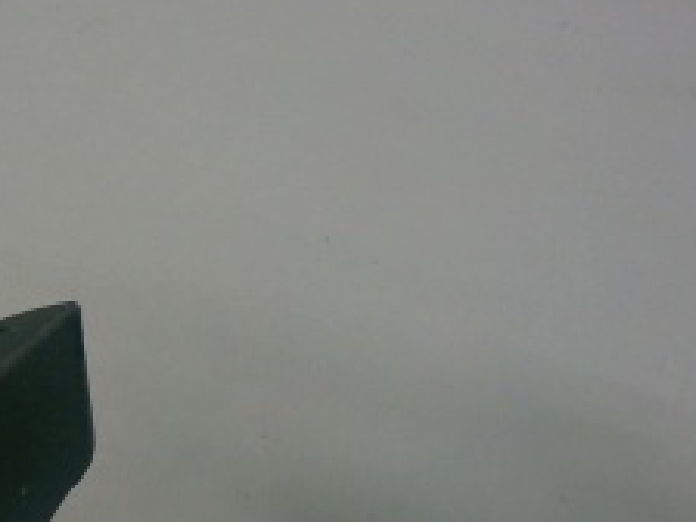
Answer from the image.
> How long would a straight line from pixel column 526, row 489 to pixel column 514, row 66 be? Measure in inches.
5.9 inches
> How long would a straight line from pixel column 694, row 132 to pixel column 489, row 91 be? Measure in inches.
2.6 inches
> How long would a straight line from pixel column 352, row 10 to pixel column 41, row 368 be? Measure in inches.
8.2 inches
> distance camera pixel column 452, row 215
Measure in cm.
18.7 centimeters
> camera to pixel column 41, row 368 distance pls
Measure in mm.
78 millimeters
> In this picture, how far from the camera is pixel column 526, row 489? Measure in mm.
138 millimeters
